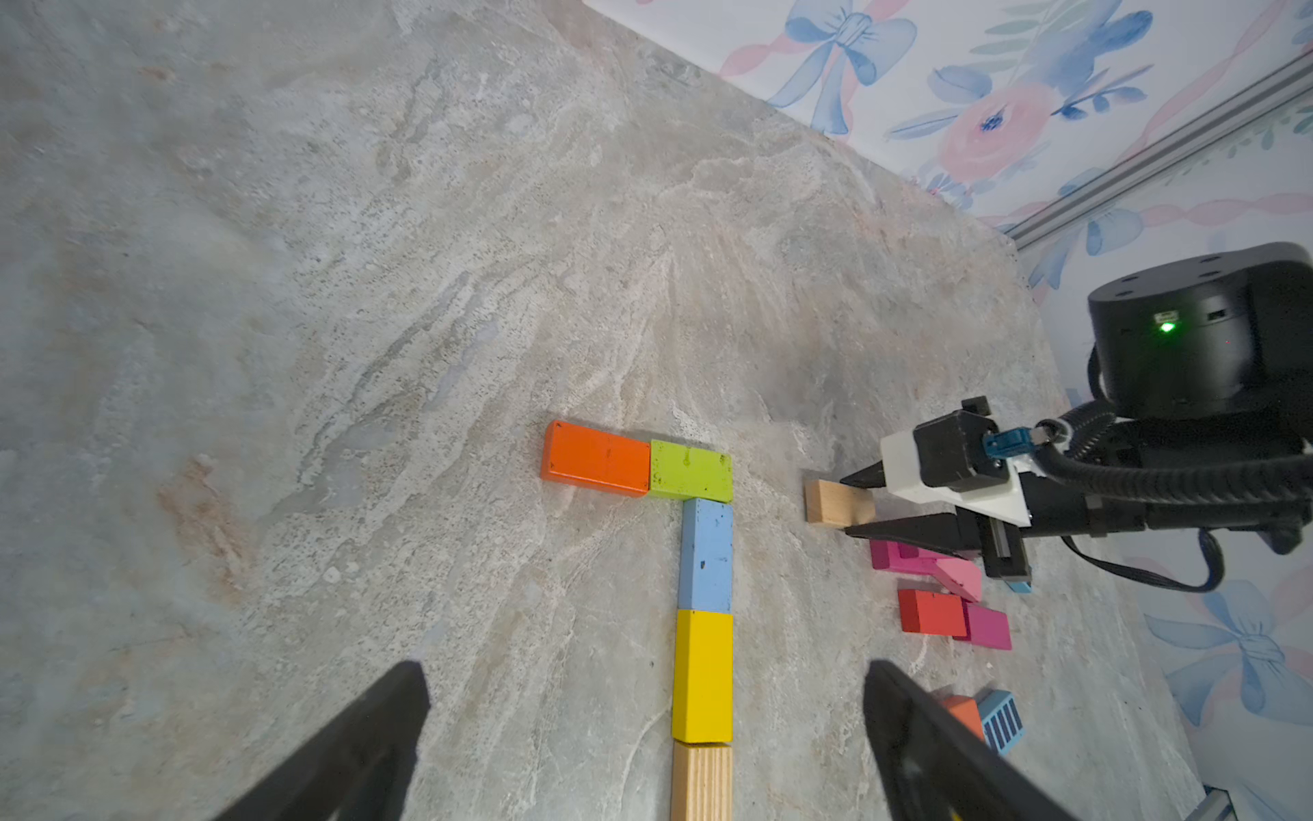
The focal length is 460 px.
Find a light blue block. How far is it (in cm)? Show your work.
Location: (708, 517)
Edge pixels: (681, 555), (731, 556)
Span in pixels = sqrt((731 - 681)**2 + (556 - 555)**2) = 50 px
Actual span ~ 3.1 cm
Distance from the camera = focal length * actual span / span in pixels = 460 * 3.1 / 50 = 28.5 cm
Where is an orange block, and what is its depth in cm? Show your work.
Location: (595, 460)
Edge pixels: (544, 448), (650, 469)
Span in pixels = sqrt((650 - 544)**2 + (469 - 448)**2) = 108 px
Actual span ~ 6.2 cm
Distance from the camera = focal length * actual span / span in pixels = 460 * 6.2 / 108 = 26.4 cm
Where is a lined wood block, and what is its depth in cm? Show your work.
Location: (704, 762)
Edge pixels: (671, 780), (732, 780)
Span in pixels = 732 - 671 = 61 px
Actual span ~ 3.2 cm
Distance from the camera = focal length * actual span / span in pixels = 460 * 3.2 / 61 = 24.1 cm
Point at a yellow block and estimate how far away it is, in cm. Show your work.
Location: (704, 634)
Edge pixels: (675, 676), (732, 677)
Span in pixels = sqrt((732 - 675)**2 + (677 - 676)**2) = 57 px
Actual span ~ 3.3 cm
Distance from the camera = focal length * actual span / span in pixels = 460 * 3.3 / 57 = 26.6 cm
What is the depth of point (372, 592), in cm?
20.3
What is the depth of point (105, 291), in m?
0.19
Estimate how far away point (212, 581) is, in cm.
18.0
